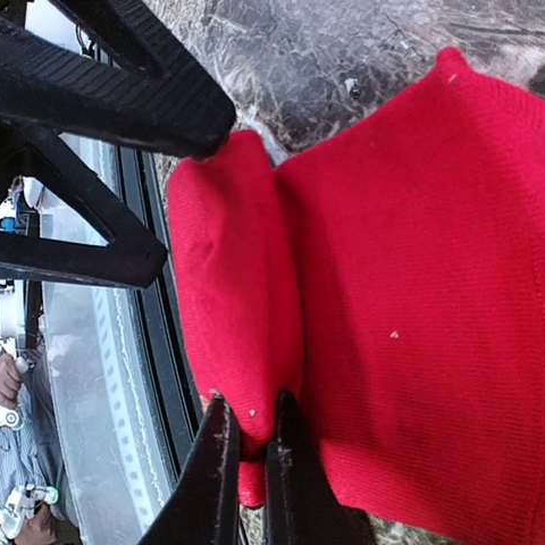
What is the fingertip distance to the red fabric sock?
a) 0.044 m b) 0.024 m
a)
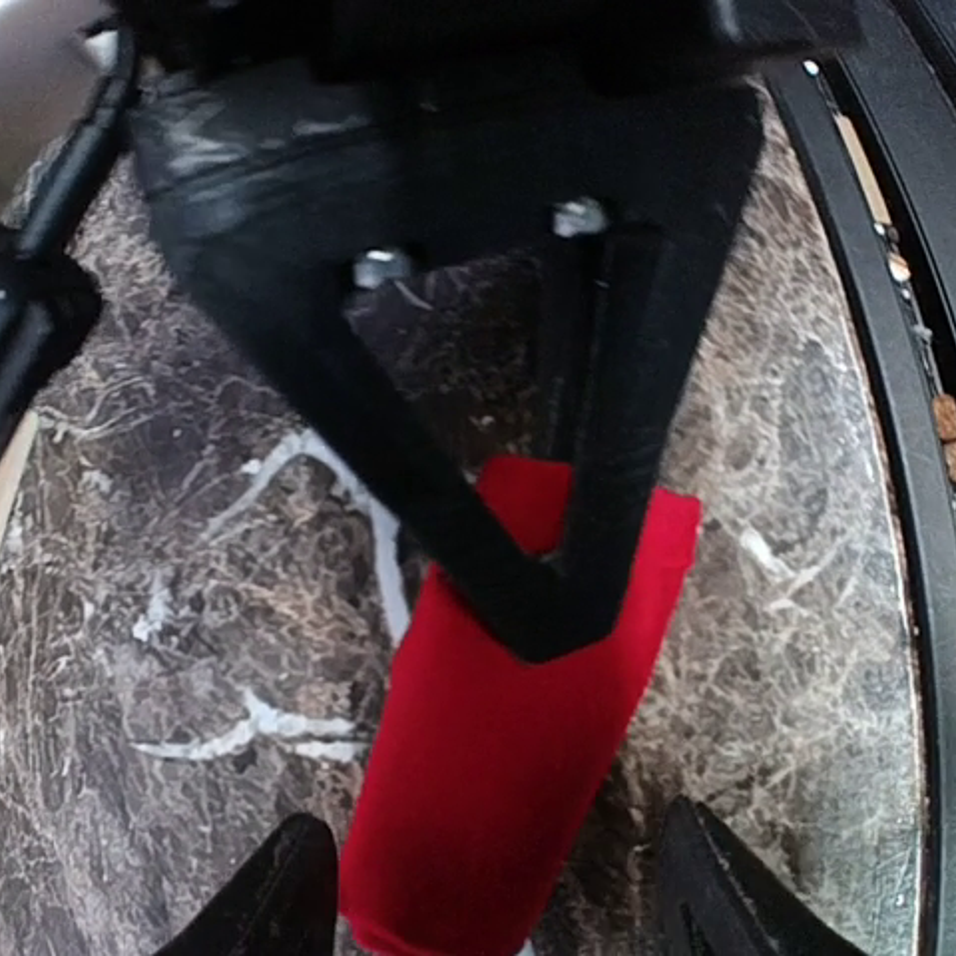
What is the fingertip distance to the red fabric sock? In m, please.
0.013 m
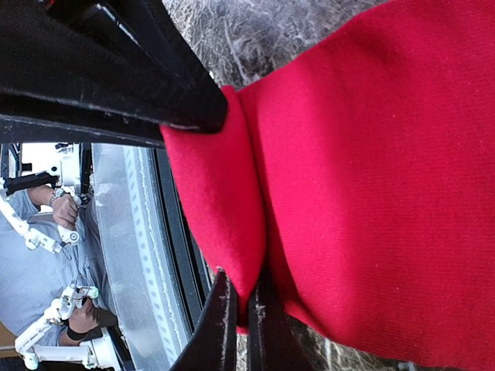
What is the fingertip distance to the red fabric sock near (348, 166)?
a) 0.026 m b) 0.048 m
b)
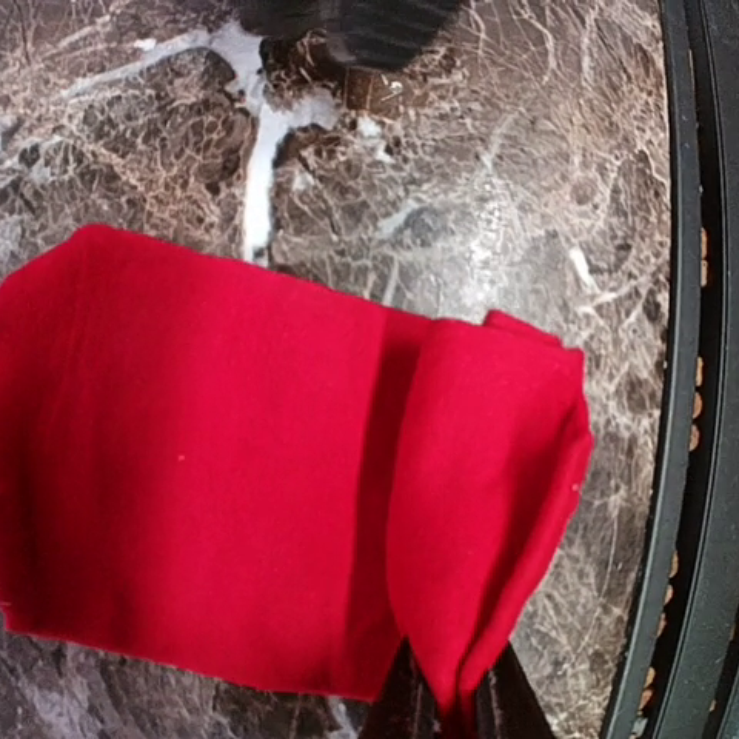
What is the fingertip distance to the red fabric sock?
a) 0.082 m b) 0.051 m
b)
